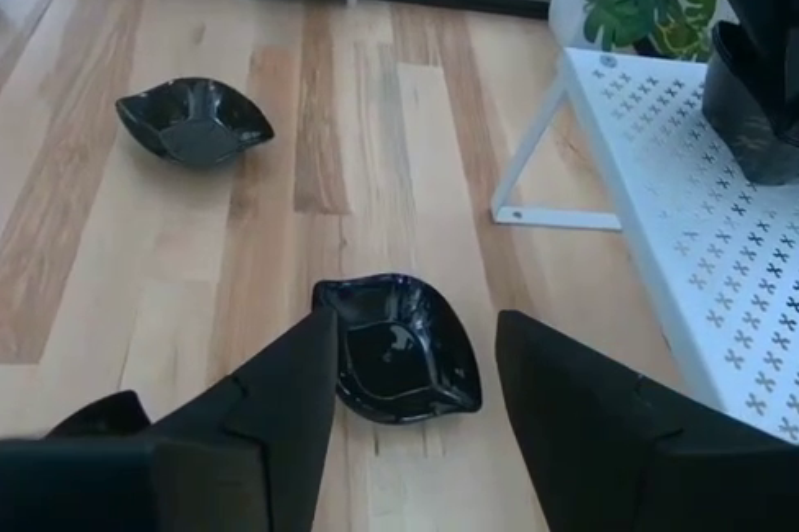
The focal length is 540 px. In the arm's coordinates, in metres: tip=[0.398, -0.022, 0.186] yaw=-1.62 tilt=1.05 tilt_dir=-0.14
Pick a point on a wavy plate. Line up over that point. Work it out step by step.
Wavy plate: at (397, 346)
Where the gripper would land: (326, 529)
Gap right in the picture ~ 0.034 m
Gap up in the picture ~ 0.088 m
Picture right, in the arm's axes = (cos(yaw), sin(yaw)) = (cos(-1.62), sin(-1.62)) = (-0.049, -0.999)
Picture up, in the arm's axes = (-sin(yaw), cos(yaw)) = (0.999, -0.049)
Move = gap right * picture right + gap up * picture up = 0.034 * (-0.049, -0.999) + 0.088 * (0.999, -0.049) = (0.086, -0.038) m
Goal = tip + move = (0.398, -0.022) + (0.086, -0.038) = (0.484, -0.060) m
Length of the move = sqrt(0.086**2 + (-0.038)**2) = 0.094 m
Lined up already (within 0.02 m)? 0.094 >= 0.02, so no
